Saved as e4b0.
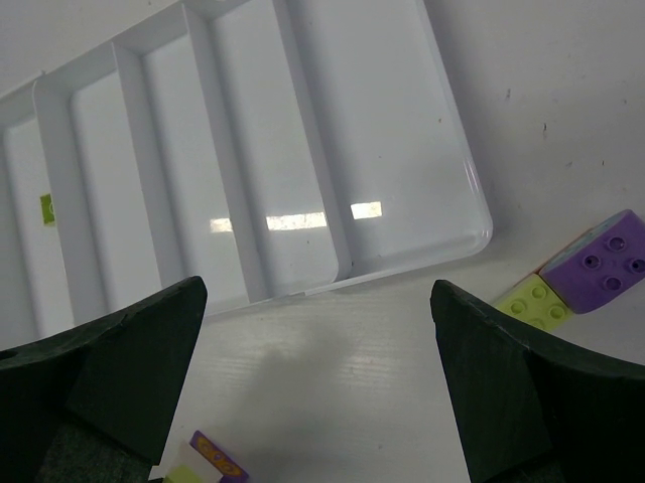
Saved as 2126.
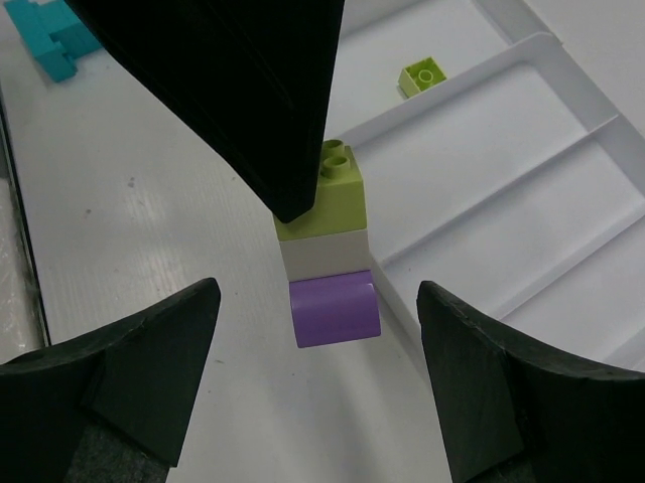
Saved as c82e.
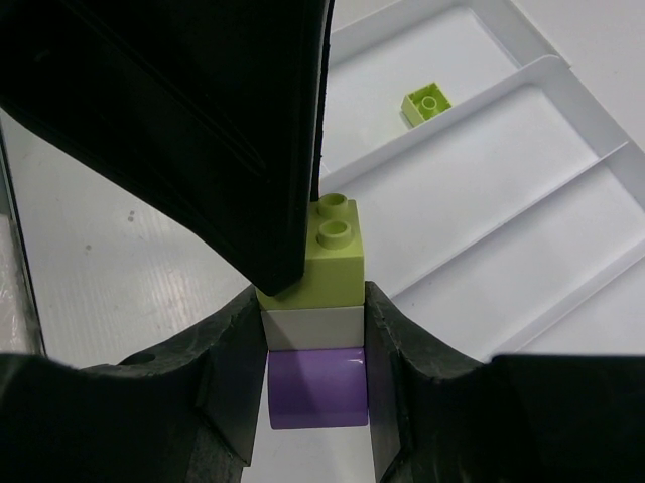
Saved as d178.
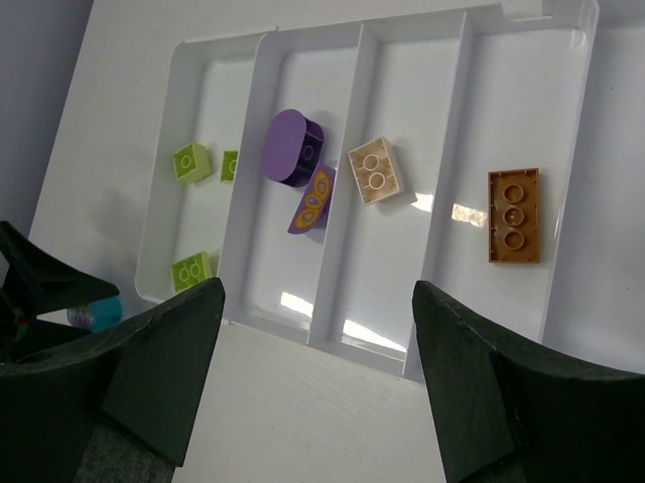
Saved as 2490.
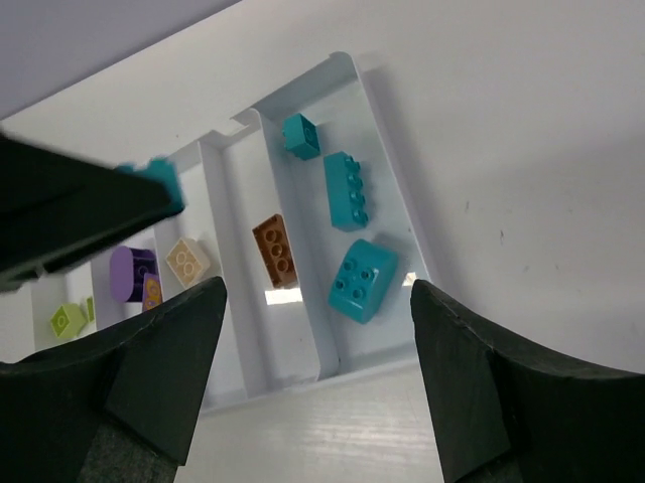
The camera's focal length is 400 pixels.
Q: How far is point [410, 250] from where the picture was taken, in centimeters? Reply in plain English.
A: 32.7 cm from the camera.
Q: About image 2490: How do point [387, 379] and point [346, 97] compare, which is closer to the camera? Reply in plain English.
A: Point [387, 379] is nearer.
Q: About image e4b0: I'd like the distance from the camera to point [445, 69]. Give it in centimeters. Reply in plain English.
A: I'd say 29.2 cm.
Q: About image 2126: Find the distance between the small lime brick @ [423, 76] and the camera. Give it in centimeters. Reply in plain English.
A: Approximately 35.9 cm.
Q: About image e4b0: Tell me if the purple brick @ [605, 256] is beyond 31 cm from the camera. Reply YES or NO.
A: NO.
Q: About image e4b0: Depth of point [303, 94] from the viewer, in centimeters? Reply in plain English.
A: Depth: 32.3 cm.
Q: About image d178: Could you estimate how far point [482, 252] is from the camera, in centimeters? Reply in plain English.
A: Point [482, 252] sits about 28.4 cm away.
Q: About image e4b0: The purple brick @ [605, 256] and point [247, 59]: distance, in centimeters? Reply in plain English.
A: Straight line: 30.7 cm.
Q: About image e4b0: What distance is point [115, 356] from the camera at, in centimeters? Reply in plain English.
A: I'd estimate 9.0 cm.
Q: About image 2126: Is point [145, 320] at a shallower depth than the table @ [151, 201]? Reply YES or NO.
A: YES.
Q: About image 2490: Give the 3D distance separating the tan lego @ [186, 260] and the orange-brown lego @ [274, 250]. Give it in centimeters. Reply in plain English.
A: I get 9.9 cm.
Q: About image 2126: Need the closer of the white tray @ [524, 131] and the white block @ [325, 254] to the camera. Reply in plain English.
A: The white block is the nearer one.
